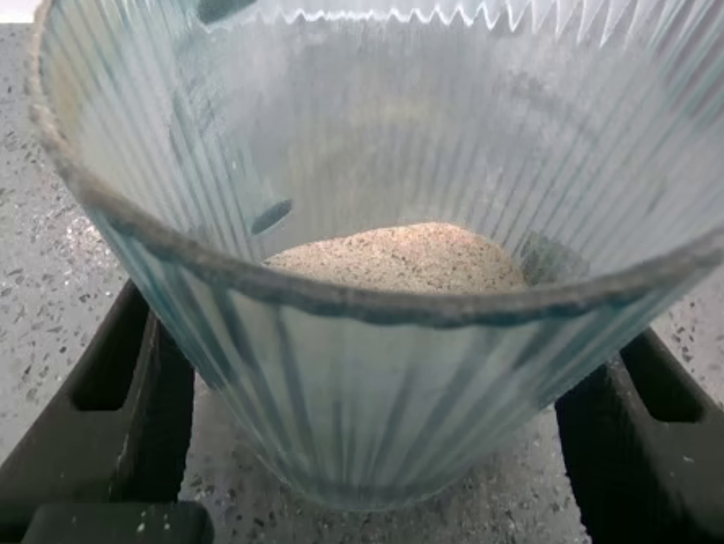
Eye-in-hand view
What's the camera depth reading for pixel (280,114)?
about 5.0 inches
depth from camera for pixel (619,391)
about 3.3 inches
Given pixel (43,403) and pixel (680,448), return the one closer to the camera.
pixel (680,448)
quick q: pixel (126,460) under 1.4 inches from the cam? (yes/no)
no
